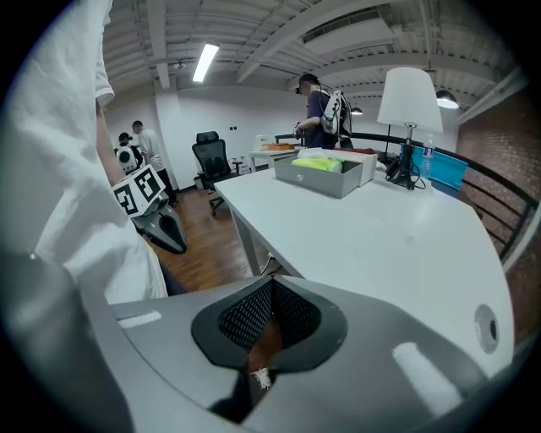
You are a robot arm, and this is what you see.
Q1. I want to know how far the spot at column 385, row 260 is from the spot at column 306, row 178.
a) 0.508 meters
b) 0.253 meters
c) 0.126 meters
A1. b

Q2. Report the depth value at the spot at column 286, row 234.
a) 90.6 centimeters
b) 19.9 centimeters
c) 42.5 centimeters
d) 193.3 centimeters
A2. b

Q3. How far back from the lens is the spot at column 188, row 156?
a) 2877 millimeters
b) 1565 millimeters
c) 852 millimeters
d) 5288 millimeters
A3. a

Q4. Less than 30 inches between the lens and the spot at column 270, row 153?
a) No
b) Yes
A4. a

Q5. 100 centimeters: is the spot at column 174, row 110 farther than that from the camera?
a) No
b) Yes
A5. b

